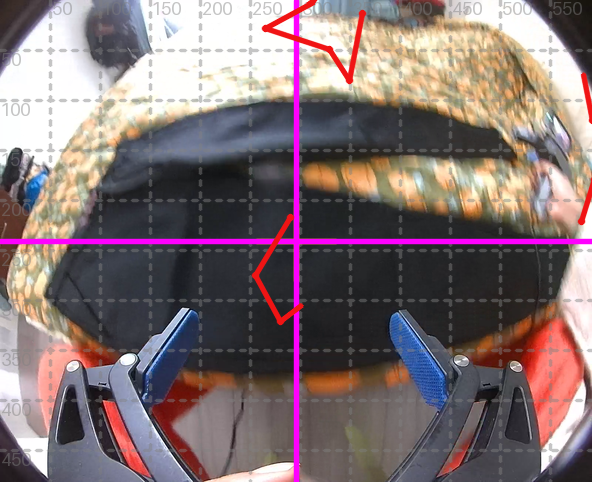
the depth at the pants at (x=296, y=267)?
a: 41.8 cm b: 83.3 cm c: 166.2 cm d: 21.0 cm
d
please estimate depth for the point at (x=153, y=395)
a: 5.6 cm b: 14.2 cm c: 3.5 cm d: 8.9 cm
a
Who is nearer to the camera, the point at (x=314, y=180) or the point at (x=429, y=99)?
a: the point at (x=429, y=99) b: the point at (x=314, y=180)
b
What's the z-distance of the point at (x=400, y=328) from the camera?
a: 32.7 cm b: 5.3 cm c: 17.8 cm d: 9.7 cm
d
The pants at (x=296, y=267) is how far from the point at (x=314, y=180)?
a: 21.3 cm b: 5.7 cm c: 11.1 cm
c
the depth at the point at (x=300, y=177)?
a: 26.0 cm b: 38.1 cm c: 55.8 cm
a
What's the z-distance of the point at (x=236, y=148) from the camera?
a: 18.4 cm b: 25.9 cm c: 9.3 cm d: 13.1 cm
b
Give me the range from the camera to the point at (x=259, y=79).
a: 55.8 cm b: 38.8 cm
b
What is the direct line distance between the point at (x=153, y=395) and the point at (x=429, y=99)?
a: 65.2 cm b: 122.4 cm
a
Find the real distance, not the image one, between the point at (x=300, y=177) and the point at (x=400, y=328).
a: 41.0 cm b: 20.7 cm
b
